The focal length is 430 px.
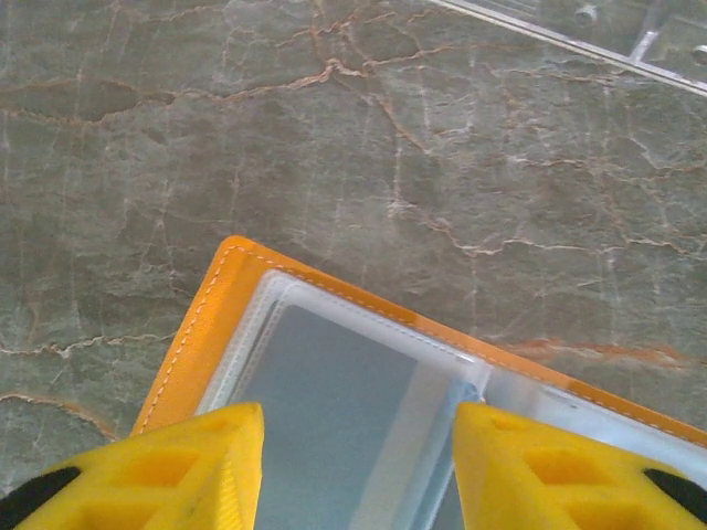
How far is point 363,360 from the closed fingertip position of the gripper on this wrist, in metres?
0.02

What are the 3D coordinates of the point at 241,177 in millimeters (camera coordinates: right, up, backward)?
(-37, 27, -137)

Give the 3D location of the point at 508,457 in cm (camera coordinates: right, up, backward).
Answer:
(2.4, -3.1, -6.7)

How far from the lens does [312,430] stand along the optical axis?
11.3 centimetres

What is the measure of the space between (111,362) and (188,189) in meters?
0.06

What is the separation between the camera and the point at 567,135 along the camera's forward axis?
132 millimetres

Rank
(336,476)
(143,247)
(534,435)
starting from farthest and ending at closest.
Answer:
1. (143,247)
2. (336,476)
3. (534,435)

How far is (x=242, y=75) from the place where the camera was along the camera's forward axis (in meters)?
0.14

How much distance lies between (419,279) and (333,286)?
25mm

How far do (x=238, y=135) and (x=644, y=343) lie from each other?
0.14 metres

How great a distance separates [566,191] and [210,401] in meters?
0.12

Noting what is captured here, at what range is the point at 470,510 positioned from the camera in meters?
0.08

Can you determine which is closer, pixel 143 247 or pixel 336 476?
pixel 336 476

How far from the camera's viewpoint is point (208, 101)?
5.66 inches

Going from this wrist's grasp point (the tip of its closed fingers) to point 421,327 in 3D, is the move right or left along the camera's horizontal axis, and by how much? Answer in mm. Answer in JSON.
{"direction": "right", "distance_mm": 18}

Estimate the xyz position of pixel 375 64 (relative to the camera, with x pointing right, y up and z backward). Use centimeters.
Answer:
(0.6, 6.5, -14.2)

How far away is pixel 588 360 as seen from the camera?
0.384 feet

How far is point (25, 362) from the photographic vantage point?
0.13m

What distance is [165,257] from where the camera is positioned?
0.13 m

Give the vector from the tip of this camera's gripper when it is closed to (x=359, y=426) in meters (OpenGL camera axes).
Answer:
(0.000, -0.008, -0.018)

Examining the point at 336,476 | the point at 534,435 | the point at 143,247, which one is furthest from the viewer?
the point at 143,247

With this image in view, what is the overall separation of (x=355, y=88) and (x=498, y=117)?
0.05m

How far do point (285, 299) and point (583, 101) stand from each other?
0.361ft

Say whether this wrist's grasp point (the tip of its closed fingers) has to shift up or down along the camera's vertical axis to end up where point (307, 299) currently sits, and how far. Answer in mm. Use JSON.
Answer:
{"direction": "up", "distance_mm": 24}

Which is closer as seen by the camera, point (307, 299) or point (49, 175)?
point (307, 299)

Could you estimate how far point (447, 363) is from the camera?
0.374 feet

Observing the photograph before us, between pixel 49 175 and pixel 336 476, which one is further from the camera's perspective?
pixel 49 175
